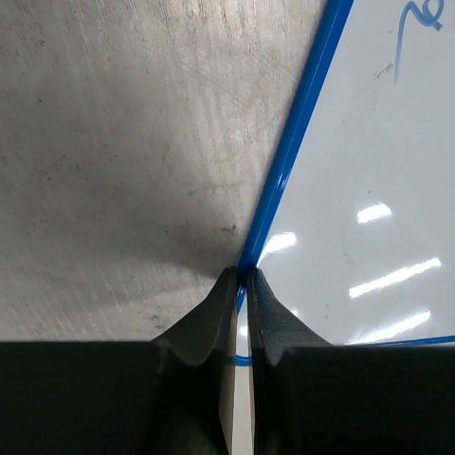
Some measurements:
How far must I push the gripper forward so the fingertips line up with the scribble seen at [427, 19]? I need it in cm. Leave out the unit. 4.1
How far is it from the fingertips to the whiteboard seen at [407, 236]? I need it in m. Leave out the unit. 0.083
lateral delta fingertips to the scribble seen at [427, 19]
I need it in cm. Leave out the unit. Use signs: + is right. +6.3
